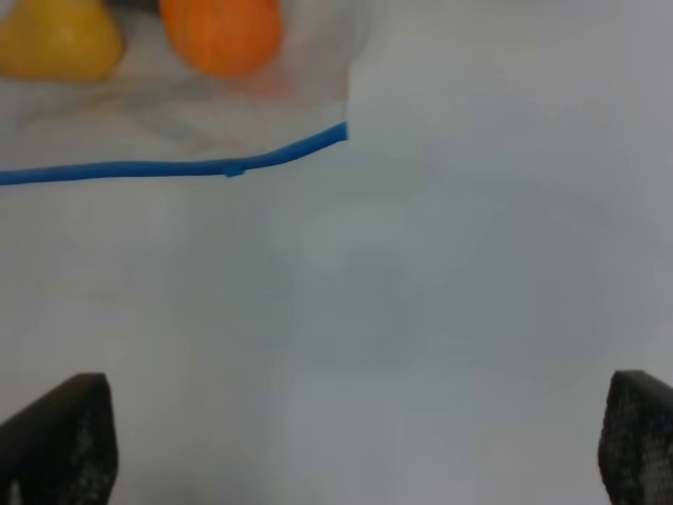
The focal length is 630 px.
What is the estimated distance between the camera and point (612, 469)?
11.6cm

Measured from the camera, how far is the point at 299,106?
39.0cm

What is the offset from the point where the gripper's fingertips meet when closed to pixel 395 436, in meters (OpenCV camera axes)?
(0.028, 0.065, 0.220)

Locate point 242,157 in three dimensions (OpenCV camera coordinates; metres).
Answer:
(-0.057, -0.062, 0.395)

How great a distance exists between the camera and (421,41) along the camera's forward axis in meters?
0.372

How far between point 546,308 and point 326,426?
0.440ft

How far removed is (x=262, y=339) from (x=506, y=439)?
0.475ft

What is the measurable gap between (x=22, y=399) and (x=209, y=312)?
0.152 metres

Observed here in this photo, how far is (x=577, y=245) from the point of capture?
32.9cm

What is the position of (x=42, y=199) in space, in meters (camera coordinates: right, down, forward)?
(-0.200, -0.039, 0.440)

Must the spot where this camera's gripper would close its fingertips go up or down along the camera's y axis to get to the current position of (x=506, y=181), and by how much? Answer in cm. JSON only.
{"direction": "up", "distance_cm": 7.1}

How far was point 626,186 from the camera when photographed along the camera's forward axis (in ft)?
1.074

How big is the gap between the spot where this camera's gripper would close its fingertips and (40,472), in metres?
0.054

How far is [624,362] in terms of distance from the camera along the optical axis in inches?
12.36

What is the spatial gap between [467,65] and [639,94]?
0.091 metres

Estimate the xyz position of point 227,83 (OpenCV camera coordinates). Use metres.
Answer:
(-0.068, -0.110, 0.407)

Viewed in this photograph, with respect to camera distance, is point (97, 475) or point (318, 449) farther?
point (318, 449)

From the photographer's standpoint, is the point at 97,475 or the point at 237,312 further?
the point at 237,312

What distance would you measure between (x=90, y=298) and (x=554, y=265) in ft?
0.941

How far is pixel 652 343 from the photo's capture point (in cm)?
31.2

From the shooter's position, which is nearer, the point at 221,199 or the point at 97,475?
the point at 97,475

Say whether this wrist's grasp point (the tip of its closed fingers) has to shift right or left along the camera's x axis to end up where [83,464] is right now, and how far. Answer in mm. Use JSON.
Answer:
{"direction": "left", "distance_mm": 47}

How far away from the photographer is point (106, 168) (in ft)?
1.403

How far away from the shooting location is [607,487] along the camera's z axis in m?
0.118

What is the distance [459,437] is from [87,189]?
0.941ft
